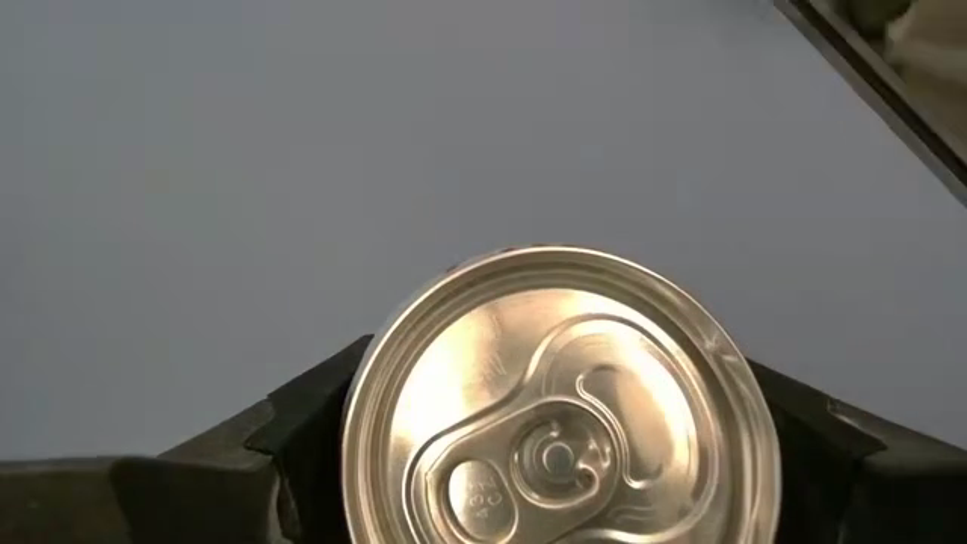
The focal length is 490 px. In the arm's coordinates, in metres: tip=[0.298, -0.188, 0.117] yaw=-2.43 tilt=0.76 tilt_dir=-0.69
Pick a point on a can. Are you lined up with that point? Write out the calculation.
Can: at (559, 399)
Spot straight below the gripper: (533, 364)
Offset right in the picture ≈ 0.007 m
Offset up in the picture ≈ -0.012 m
Picture right, in the arm's axes = (cos(yaw), sin(yaw)) = (cos(-2.43), sin(-2.43)) = (-0.757, -0.653)
Picture up, in the arm's axes = (-sin(yaw), cos(yaw)) = (0.653, -0.757)
Move = offset right × picture right + offset up × picture up = 0.007 × (-0.757, -0.653) + (-0.012) × (0.653, -0.757) = (-0.013, 0.005) m
Goal = tip + move = (0.298, -0.188) + (-0.013, 0.005) = (0.285, -0.183) m
Length of the move = √((-0.013)² + 0.005²) = 0.014 m
Lined up (within 0.02 m)? 0.014 < 0.02, so yes
